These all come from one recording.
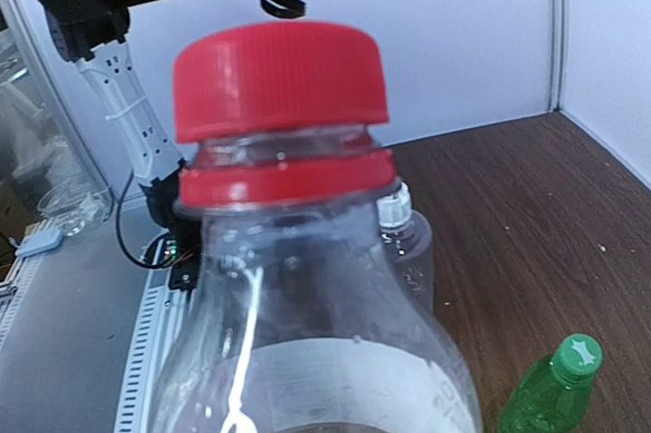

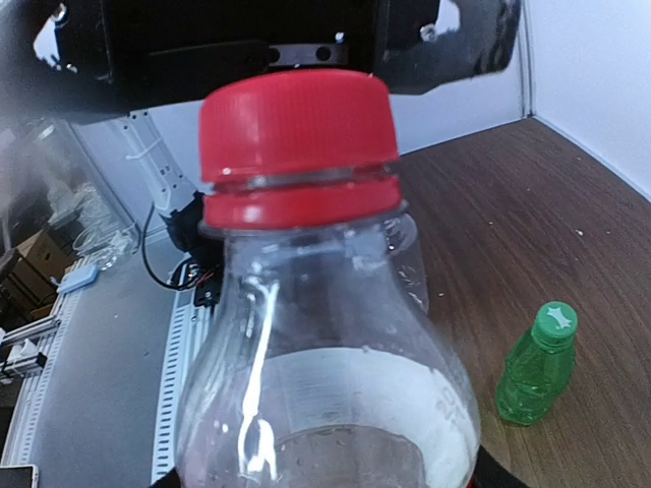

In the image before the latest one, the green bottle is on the right.
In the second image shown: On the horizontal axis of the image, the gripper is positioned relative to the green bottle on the left.
